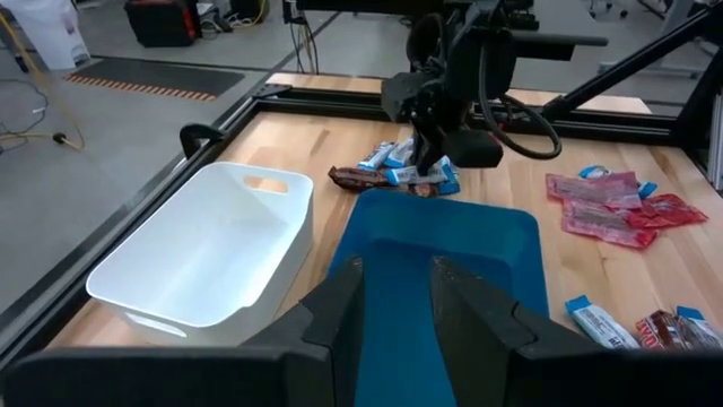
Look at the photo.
(1) Which side of centre, left or right, is the only one the red packet @ x=589, y=218 is absent from?
Solution: left
(2) If the arm must approach the red packet @ x=589, y=218 from the side without crossing over the dark brown candy bar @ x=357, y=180 in the image, should it come from the right or left?
Solution: right
